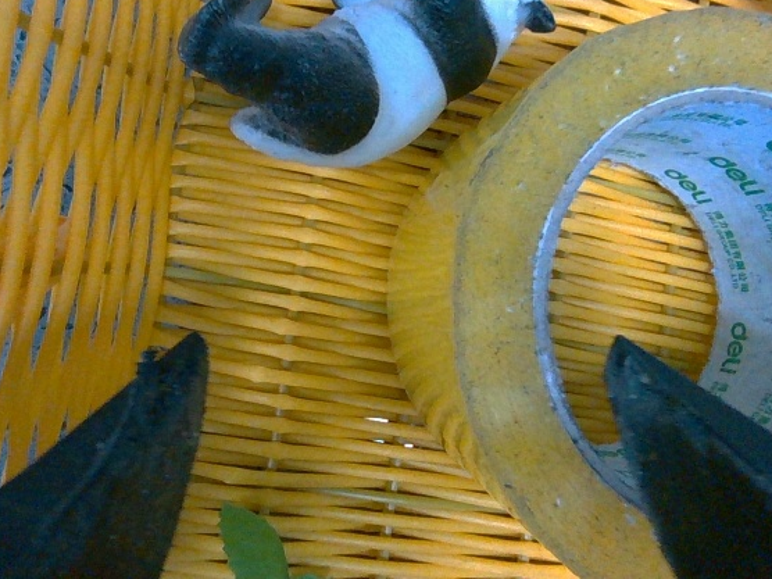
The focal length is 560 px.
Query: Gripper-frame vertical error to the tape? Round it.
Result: up 0.04 metres
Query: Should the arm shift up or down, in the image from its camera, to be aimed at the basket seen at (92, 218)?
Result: up
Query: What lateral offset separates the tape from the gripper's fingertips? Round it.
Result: right 0.05 metres
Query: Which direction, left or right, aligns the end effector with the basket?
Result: left
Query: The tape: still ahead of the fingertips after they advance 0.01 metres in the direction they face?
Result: yes
